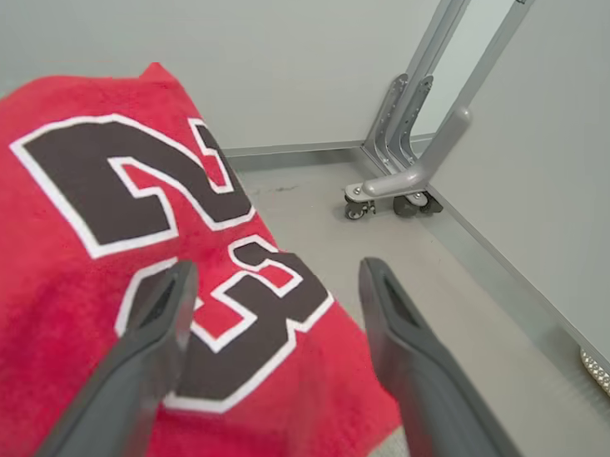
> How far off is the spot at <567, 25> from whoever took this picture?
It's about 59.0 centimetres away.
> How far does the grey floor at pixel <489, 318> lie from the point of view of this shot?
71.9 centimetres, roughly.
> does the spot at <417, 248> exceed 50 centimetres in distance from the camera
True or false?
true
